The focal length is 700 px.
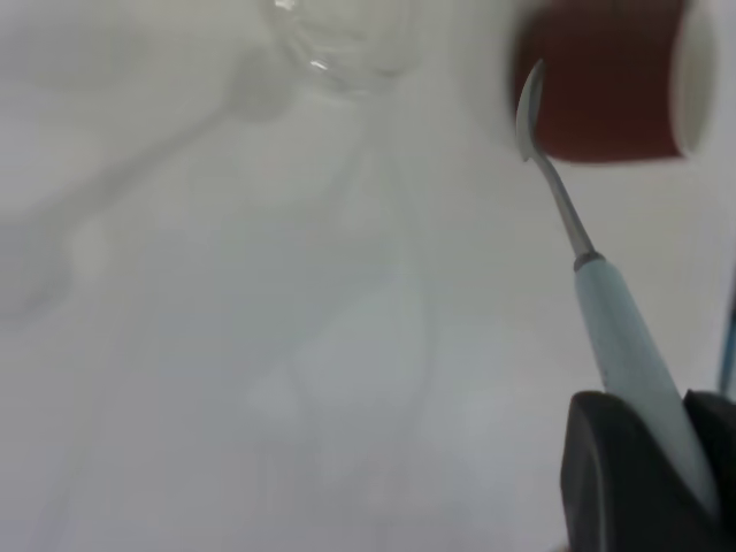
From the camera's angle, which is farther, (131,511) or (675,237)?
(675,237)

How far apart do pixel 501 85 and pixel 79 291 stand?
0.849 feet

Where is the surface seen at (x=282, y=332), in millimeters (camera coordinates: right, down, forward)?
(-38, 20, 286)

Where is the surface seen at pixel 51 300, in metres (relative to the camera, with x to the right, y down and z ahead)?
(-0.097, 0.005, 0.211)

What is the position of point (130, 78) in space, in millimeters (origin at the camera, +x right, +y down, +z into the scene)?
(-76, -64, 220)

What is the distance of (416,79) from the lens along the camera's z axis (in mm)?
329

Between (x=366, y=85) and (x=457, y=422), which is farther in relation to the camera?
(x=457, y=422)

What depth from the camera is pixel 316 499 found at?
31.8 cm

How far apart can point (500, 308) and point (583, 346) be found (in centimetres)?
14.4

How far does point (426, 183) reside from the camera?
34.7 centimetres

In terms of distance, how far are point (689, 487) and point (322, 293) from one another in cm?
21.8

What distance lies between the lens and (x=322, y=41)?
27.8 centimetres

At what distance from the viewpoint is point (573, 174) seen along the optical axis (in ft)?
1.57

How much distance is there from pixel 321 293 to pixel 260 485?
0.08 metres

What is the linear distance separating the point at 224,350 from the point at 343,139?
101 millimetres

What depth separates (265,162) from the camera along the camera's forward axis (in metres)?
0.27

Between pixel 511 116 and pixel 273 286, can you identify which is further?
pixel 511 116

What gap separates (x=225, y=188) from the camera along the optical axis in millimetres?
254

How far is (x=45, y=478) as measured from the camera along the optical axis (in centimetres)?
21.8

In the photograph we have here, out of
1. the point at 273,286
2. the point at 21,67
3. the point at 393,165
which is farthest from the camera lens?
the point at 393,165

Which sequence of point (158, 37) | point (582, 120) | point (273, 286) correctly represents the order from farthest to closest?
point (582, 120)
point (273, 286)
point (158, 37)

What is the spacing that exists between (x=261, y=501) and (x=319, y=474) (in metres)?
0.03

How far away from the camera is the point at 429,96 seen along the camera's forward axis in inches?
13.33
